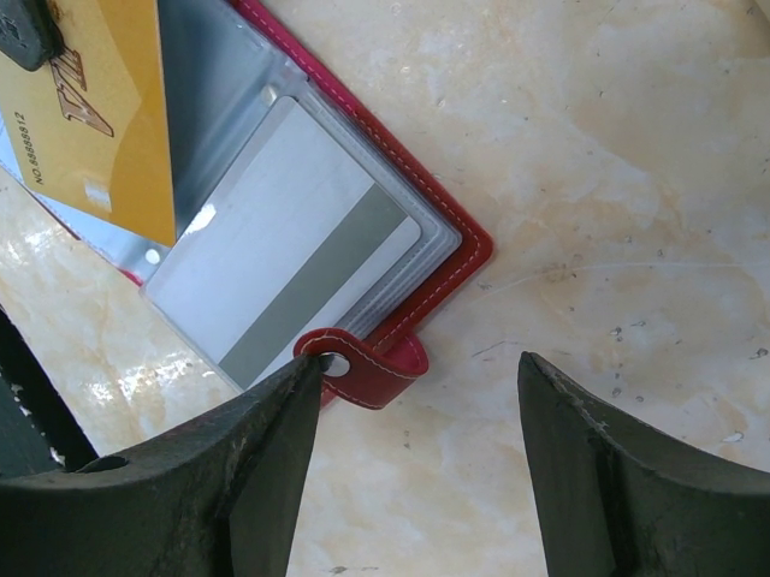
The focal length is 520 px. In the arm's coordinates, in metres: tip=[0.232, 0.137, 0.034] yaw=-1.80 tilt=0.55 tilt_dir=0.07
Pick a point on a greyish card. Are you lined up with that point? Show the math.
Greyish card: pixel (283, 253)
Where the gripper would land: (432, 330)
Offset right in the image: about -0.043 m
Offset up in the image: about 0.028 m
Image right, in the arm's axes = (cos(yaw), sin(yaw)) = (cos(-1.80), sin(-1.80)) = (-0.227, -0.974)
Image up, in the arm's axes = (-sin(yaw), cos(yaw)) = (0.974, -0.227)
Move = offset right * image right + offset up * image up = -0.043 * (-0.227, -0.974) + 0.028 * (0.974, -0.227) = (0.037, 0.036) m
Goal = tip + move = (0.232, 0.137) + (0.037, 0.036) = (0.269, 0.173) m
Distance to move = sqrt(0.037^2 + 0.036^2) = 0.052 m
Lined up (within 0.02 m)? 0.052 >= 0.02, so no
